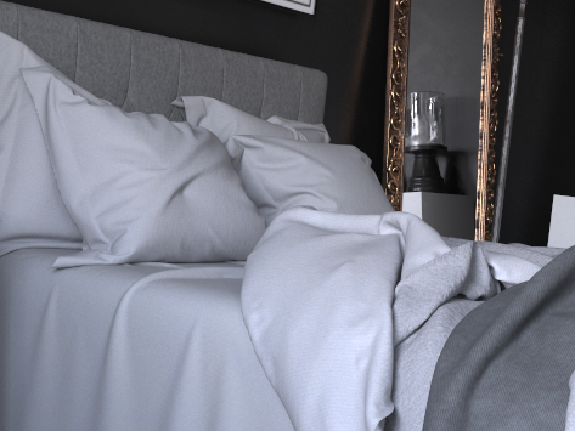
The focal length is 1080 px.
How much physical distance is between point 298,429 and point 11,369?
1.13 m

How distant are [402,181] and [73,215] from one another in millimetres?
2275

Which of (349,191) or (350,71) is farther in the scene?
(350,71)

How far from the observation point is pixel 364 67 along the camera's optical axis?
16.2 feet

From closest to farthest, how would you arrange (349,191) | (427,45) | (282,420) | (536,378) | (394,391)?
(536,378), (394,391), (282,420), (349,191), (427,45)

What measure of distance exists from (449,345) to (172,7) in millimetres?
2320

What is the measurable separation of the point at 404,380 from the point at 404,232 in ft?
1.97

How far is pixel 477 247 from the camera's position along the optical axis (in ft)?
7.90

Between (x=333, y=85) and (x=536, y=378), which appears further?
(x=333, y=85)

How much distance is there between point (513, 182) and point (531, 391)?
14.5ft

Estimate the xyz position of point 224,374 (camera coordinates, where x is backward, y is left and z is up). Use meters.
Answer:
(-2.43, 0.14, -0.36)

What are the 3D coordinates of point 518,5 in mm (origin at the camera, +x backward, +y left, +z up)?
(-5972, -1283, 1168)

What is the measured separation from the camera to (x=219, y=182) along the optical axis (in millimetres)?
3178

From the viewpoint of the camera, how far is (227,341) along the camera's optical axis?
244 cm

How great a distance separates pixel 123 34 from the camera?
3623mm

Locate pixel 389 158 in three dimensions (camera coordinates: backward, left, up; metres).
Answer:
(-4.94, -0.47, 0.26)

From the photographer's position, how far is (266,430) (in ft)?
7.73

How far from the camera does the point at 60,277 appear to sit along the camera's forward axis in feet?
9.31

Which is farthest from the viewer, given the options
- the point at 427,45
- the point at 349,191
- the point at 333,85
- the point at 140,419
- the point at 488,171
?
the point at 488,171

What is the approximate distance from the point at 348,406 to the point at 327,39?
9.45 feet

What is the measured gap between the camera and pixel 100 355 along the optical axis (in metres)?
2.71

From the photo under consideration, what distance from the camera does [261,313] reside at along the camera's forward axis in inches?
93.6

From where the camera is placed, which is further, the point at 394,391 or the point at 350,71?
the point at 350,71
